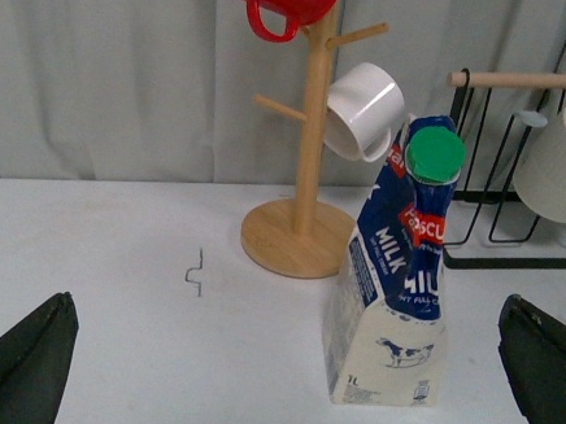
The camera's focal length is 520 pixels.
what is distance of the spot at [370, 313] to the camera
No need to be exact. It's roughly 33 centimeters from the lens.
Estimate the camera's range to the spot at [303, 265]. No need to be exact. Approximately 49 centimeters.
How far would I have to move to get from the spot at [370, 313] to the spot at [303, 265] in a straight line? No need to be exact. Close to 17 centimeters.
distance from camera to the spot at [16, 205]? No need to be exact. Roughly 56 centimeters.
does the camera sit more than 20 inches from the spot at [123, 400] no
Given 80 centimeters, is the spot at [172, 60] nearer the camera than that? yes
